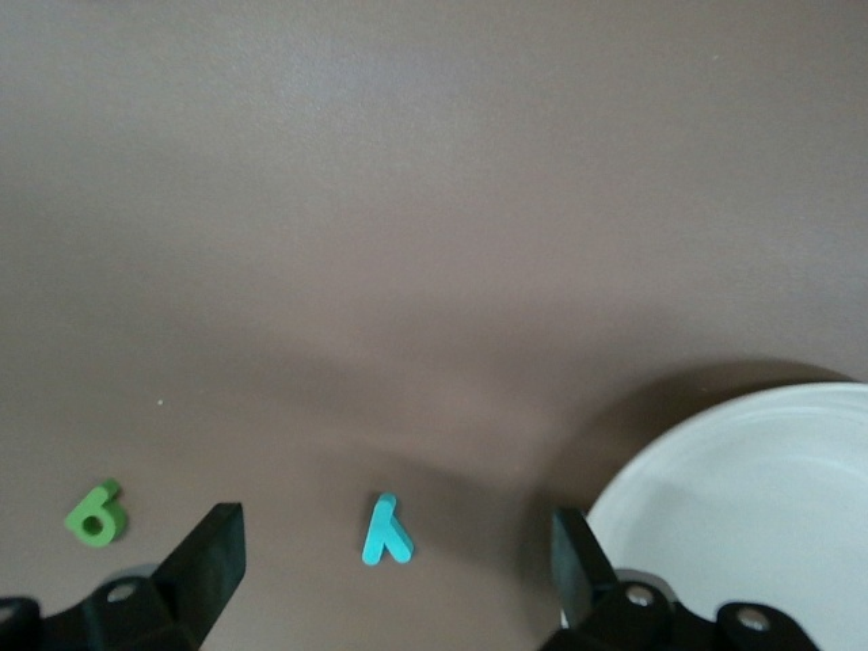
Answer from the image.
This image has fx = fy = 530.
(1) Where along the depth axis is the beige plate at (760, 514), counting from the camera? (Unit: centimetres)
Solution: 23 cm
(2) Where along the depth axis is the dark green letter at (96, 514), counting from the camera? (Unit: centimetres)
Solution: 26 cm
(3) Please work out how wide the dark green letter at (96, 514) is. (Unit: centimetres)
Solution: 3 cm
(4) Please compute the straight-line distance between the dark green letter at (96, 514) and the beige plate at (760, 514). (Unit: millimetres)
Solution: 312 mm
